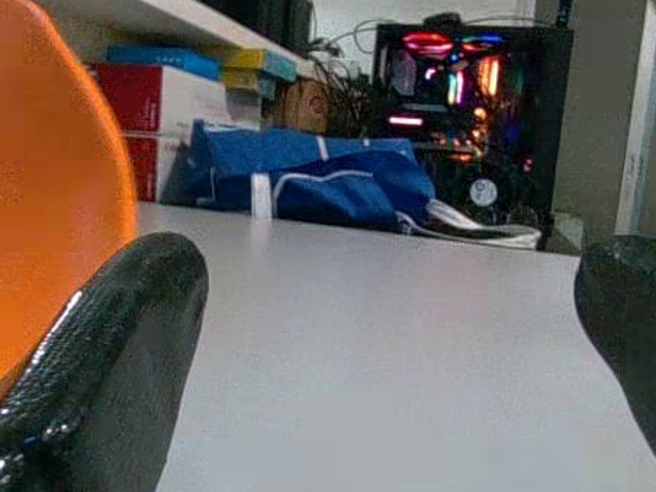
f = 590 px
Measured from the camera, the closer of point column 119, row 396 and point column 68, row 238 is point column 119, row 396.
Measured from the camera, the closer of point column 71, row 61 and point column 624, row 285 is point column 624, row 285.
Measured from the camera, the closer of point column 147, row 437 and point column 523, row 214 is point column 147, row 437.
The distance from point column 523, row 214 to point column 624, row 285 is 918mm.
Point column 308, row 39 has a depth from the camera of 1322mm.
The 3D distance between point column 308, row 39 and point column 68, row 238 comes to 1177mm.
